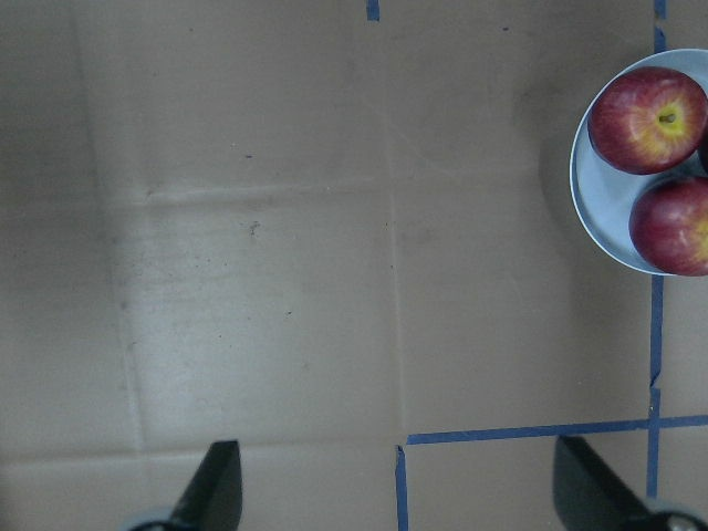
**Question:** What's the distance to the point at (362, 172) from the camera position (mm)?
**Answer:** Around 443mm.

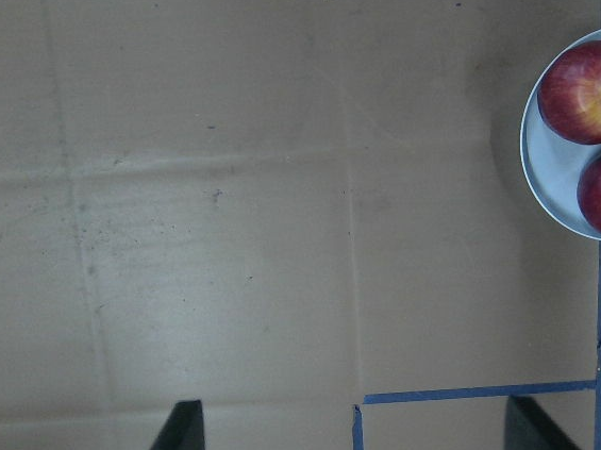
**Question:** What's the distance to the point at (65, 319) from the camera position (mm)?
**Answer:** Around 476mm.

